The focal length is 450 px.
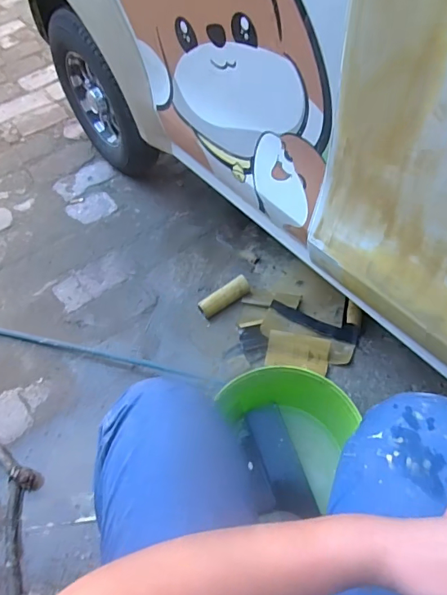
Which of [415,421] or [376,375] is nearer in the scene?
[415,421]

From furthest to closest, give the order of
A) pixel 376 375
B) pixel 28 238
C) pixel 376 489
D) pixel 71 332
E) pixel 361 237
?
pixel 28 238
pixel 71 332
pixel 376 375
pixel 361 237
pixel 376 489

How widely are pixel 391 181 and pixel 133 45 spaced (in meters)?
0.635

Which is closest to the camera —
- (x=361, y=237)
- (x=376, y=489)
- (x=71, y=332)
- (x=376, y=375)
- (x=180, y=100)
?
(x=376, y=489)

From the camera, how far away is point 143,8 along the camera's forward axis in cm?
80.0

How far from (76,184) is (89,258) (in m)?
0.286

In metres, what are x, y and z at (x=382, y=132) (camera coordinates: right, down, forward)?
(0.185, -0.192, 0.520)

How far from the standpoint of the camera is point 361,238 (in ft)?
2.196

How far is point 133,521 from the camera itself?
19.49 inches

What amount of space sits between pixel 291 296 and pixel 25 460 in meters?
0.715

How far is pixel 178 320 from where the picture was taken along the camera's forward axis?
1.123 metres

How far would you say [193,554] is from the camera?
34.8 cm

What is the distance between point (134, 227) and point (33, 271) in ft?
1.004

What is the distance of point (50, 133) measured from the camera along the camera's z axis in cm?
150.4

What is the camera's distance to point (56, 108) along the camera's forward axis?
1.554m

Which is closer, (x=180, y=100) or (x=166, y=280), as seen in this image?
(x=180, y=100)

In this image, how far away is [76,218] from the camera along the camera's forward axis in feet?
4.334

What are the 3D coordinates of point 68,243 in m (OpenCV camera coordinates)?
(-0.444, -0.155, 1.284)

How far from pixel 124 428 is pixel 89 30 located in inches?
33.95

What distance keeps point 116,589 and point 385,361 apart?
32.27 inches

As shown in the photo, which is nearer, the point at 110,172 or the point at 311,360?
the point at 311,360

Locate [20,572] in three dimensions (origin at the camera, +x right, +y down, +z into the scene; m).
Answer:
(-0.391, 0.531, 0.860)

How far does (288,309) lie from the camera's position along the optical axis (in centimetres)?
108.7
